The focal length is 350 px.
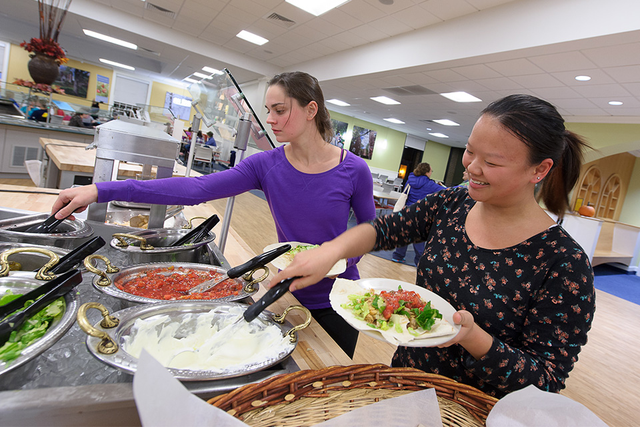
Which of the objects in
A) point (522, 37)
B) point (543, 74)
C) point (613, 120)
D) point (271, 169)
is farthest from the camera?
point (613, 120)

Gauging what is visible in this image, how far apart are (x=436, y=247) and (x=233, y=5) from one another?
662 cm

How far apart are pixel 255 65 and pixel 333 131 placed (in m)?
9.44

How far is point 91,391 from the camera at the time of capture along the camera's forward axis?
22.4 inches

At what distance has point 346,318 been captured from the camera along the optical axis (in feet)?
2.69

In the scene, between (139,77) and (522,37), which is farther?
(139,77)

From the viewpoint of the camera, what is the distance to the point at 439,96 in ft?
25.4

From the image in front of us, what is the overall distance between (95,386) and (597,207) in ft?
43.0

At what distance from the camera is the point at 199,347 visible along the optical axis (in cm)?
75

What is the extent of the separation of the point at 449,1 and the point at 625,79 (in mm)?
2619

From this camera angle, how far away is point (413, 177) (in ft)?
20.1

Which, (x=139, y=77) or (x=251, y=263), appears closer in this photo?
(x=251, y=263)

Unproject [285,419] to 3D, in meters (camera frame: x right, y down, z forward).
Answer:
(-0.06, 0.35, 0.60)

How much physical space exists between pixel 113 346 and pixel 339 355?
1.65 ft

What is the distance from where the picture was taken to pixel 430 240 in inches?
43.8

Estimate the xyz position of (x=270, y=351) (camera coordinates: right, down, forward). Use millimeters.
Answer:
(-106, 295, 752)

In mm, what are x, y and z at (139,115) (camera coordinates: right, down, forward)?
(-3088, -1684, 6020)

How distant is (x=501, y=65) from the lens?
5078 millimetres

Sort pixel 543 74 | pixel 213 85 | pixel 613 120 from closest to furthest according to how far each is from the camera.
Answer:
pixel 213 85 < pixel 543 74 < pixel 613 120

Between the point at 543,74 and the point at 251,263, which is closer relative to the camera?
the point at 251,263

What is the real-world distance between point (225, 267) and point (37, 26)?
1333 cm

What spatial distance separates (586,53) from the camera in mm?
4102

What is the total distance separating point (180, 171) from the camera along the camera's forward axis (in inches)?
149
